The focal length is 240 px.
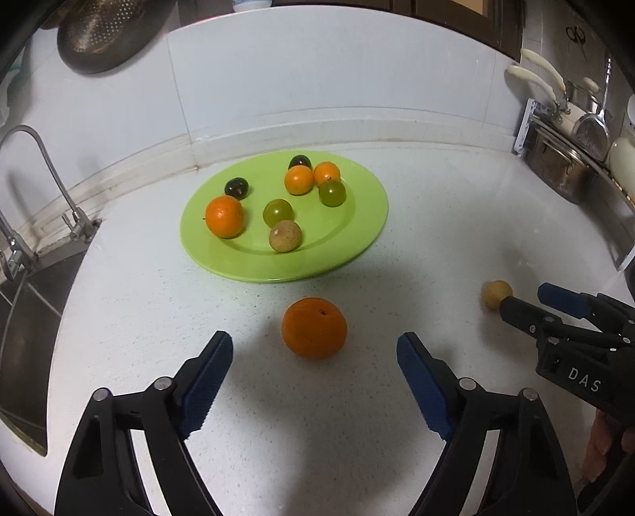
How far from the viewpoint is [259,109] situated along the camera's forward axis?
31.1 centimetres

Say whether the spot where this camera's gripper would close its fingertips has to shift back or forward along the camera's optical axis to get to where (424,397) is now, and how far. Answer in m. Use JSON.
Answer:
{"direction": "back", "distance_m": 0.056}

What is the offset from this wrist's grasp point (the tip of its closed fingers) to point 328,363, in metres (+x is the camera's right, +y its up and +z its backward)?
(0.010, -0.028, -0.024)

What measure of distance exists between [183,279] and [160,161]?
25.7cm

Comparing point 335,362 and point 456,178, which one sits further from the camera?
point 456,178

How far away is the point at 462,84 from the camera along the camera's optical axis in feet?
0.975

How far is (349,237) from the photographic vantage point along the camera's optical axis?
20.7cm

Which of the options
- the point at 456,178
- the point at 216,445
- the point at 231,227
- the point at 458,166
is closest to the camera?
the point at 216,445

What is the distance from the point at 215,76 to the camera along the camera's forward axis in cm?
24.8

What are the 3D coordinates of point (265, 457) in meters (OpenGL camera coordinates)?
(-0.030, -0.116, -0.115)

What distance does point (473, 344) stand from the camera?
6.03 inches

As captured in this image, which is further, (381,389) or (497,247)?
(497,247)

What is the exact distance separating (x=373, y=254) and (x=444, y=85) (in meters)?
0.384

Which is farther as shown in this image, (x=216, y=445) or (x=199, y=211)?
(x=199, y=211)

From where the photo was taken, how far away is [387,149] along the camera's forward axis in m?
0.354

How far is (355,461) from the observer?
112 mm

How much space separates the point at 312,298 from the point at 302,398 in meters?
0.066

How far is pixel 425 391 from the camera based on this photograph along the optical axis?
0.075 meters

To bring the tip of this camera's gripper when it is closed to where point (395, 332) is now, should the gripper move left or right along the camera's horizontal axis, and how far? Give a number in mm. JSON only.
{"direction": "right", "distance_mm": 59}

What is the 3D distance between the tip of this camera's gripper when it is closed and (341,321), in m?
0.023

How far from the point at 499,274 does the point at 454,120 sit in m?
0.357

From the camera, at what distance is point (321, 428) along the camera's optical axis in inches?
5.00

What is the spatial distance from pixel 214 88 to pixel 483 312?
43.0 centimetres

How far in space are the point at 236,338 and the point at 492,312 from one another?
0.212 metres

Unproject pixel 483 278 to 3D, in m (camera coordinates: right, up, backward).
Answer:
(0.159, -0.009, -0.190)

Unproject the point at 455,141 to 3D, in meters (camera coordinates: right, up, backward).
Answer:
(0.287, 0.260, -0.387)

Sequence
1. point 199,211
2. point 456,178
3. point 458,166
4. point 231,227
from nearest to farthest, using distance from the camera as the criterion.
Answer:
point 231,227 < point 199,211 < point 456,178 < point 458,166
